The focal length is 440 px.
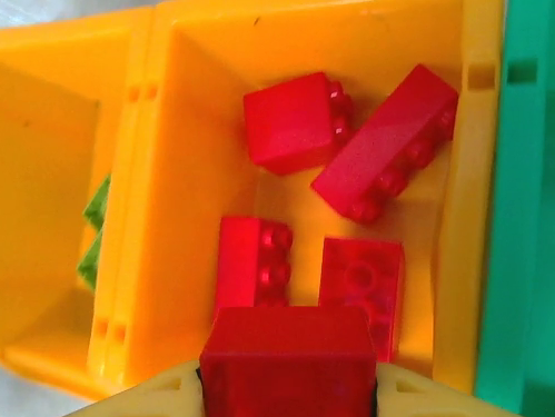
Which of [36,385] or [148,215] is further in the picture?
[36,385]

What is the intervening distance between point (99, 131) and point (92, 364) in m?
0.161

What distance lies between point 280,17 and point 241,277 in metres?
0.103

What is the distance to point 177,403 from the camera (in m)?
0.072

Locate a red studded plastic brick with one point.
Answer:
(289, 379)

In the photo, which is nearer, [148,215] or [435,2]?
[435,2]

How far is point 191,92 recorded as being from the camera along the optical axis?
17.4cm

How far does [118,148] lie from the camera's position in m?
0.168

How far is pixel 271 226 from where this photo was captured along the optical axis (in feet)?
0.643

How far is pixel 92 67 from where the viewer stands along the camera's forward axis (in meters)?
0.216

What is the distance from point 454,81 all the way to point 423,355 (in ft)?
0.367

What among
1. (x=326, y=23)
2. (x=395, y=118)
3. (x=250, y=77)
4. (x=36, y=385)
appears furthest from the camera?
(x=36, y=385)

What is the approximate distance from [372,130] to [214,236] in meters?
0.082

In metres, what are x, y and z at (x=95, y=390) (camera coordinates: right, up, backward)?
(-0.086, -0.086, -0.205)

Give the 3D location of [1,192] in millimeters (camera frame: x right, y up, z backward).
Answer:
(-141, 8, -226)

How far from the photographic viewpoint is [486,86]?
0.376 feet

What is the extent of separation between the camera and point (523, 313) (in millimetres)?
103

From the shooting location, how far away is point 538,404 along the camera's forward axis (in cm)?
16.1
